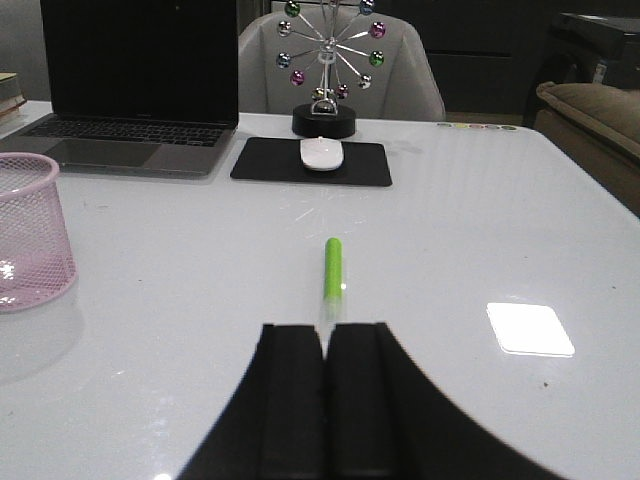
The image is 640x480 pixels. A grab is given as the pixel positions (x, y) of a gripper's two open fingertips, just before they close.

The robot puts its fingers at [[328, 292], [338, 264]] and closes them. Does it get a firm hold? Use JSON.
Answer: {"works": false, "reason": "too_narrow"}

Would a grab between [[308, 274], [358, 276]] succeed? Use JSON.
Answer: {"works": true}

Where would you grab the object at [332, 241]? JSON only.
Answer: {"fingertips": [[313, 273], [353, 275]]}

